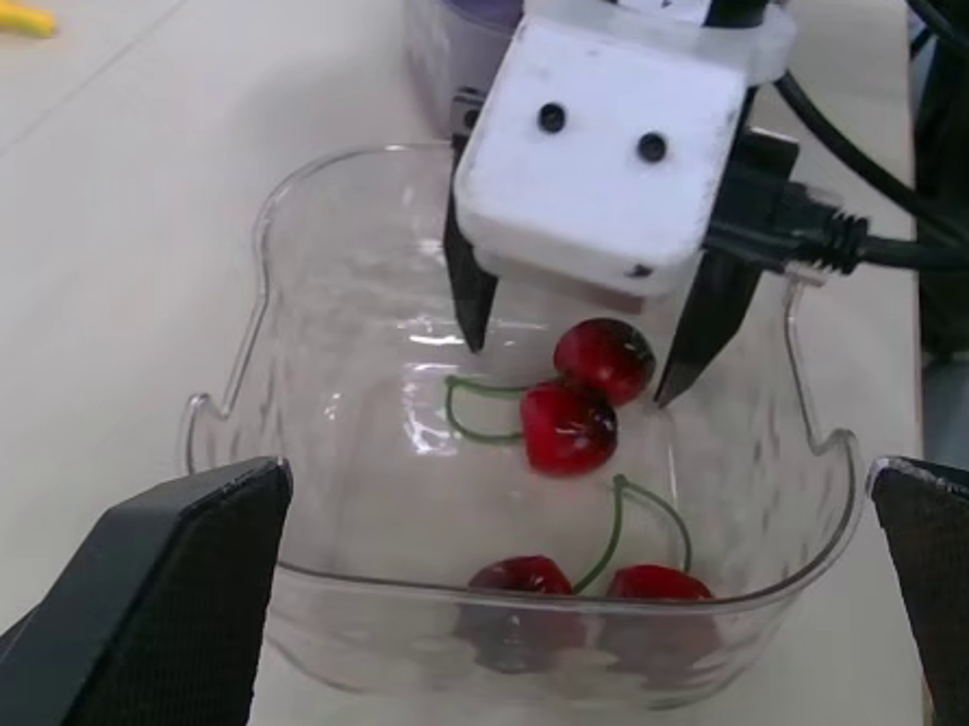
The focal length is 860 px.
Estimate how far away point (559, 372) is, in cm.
27.7
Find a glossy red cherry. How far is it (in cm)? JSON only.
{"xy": [605, 355], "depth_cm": 26.4}
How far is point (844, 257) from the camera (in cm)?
16.2
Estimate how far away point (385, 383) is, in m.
0.289
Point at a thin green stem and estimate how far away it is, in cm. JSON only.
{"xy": [450, 383], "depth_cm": 29.1}
